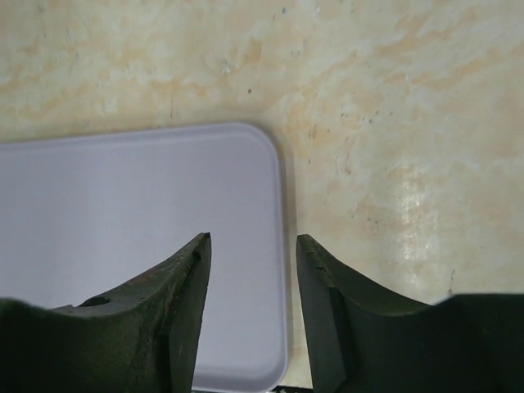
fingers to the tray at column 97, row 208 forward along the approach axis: 101 mm
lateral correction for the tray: Left
